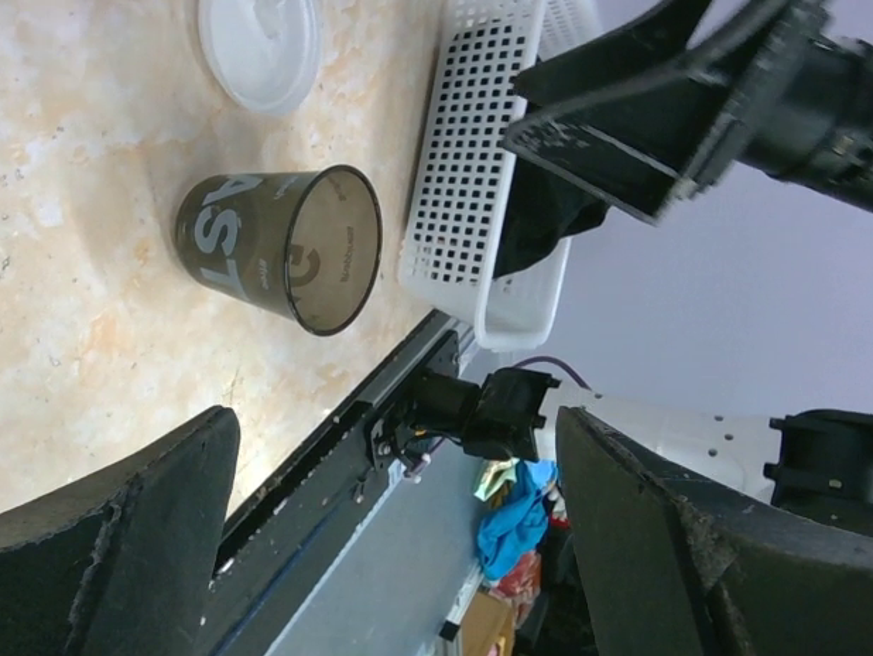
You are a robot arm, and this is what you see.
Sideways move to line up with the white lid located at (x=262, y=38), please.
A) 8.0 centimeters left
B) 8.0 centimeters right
A) 8.0 centimeters left
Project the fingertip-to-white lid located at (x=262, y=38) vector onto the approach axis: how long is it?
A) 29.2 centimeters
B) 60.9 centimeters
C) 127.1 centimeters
A) 29.2 centimeters
